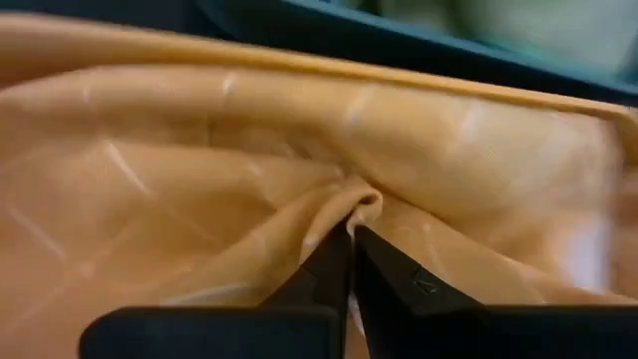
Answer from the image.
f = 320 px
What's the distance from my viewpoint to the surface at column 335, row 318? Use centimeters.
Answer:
3.6 cm.
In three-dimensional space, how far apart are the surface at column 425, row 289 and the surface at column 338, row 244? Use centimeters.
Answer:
3.0 cm.
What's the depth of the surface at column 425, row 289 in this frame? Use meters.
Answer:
0.064 m.
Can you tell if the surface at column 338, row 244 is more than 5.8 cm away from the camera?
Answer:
Yep.
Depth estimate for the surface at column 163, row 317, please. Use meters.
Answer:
0.035 m.
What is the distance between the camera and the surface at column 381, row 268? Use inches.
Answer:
2.9 in.
